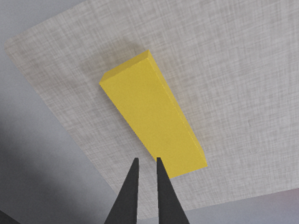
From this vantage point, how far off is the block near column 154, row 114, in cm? roughly 16.7 cm
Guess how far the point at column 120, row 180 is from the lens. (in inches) roughly 9.7 in
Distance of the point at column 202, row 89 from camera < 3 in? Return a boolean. false
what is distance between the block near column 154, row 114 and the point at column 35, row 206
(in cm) roughly 24.5 cm
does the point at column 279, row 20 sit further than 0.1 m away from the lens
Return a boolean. true
